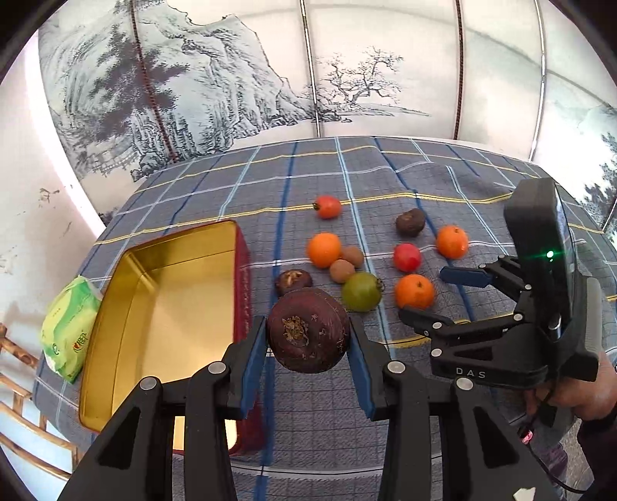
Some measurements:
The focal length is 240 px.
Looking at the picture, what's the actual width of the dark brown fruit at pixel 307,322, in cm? 3.7 centimeters
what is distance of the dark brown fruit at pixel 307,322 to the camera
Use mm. 98 millimeters
